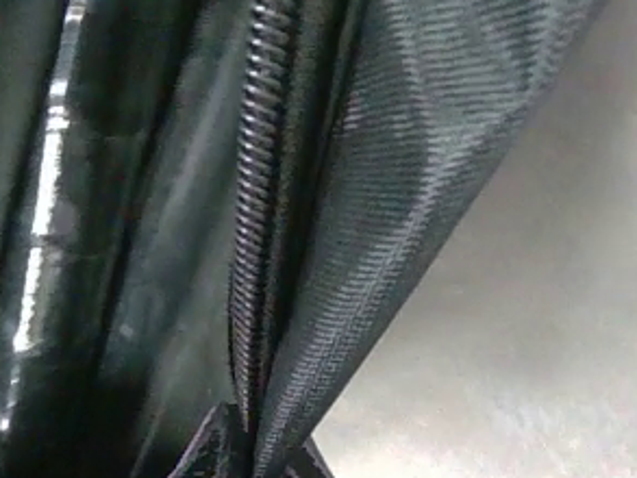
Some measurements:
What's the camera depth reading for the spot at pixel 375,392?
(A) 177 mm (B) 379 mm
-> (A)
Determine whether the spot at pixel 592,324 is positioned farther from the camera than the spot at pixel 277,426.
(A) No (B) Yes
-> (B)
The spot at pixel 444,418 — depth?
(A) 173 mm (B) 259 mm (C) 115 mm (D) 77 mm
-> (A)
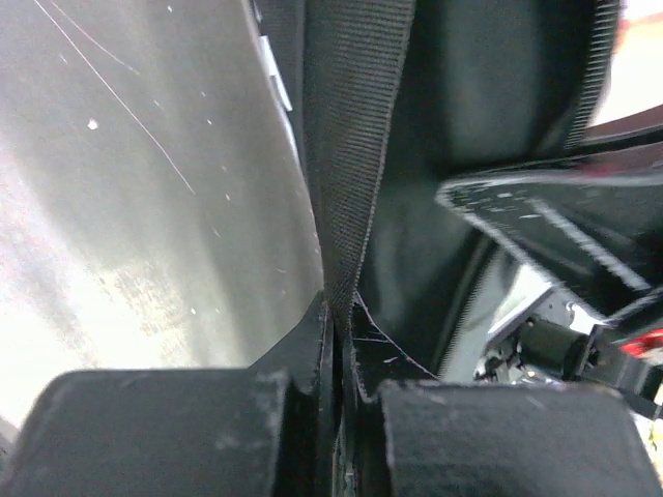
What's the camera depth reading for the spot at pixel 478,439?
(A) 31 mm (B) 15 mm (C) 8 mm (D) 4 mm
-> (A)
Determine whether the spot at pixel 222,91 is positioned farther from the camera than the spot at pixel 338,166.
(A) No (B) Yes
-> (B)
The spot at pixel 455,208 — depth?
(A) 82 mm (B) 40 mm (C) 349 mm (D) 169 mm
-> (D)
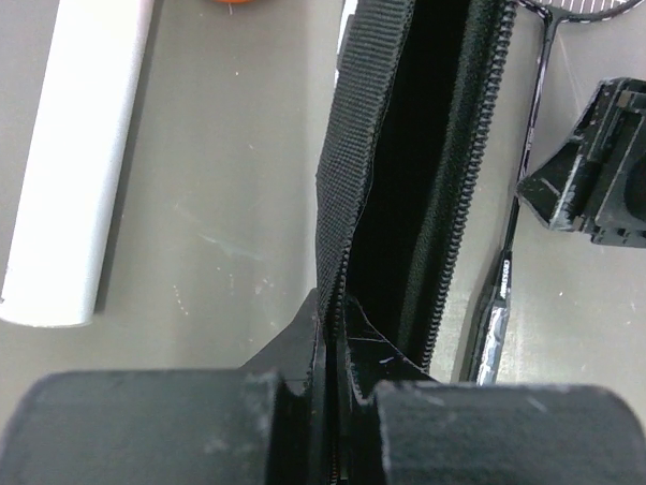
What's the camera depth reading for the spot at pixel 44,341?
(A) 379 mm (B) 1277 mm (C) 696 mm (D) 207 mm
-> (A)
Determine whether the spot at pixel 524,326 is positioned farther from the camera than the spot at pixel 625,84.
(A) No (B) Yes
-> (B)
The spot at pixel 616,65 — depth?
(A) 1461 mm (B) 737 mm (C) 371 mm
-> (C)
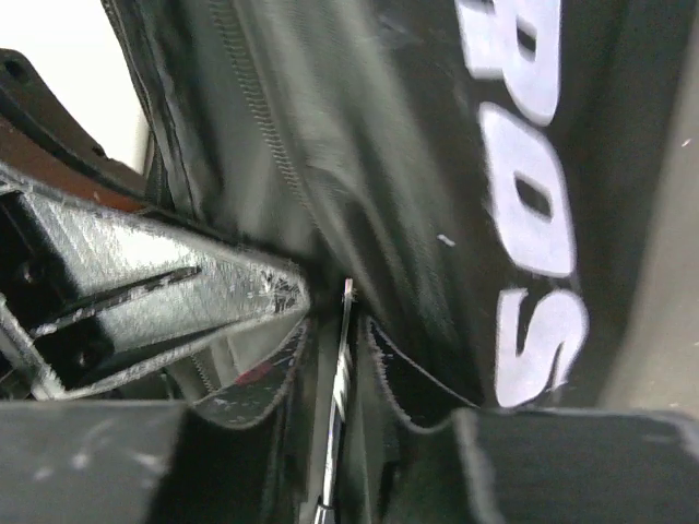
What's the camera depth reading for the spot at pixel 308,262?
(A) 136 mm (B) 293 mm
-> (A)
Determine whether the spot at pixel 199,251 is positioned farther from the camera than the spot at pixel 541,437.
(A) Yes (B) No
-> (A)
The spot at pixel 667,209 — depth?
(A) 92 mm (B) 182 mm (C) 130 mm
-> (B)
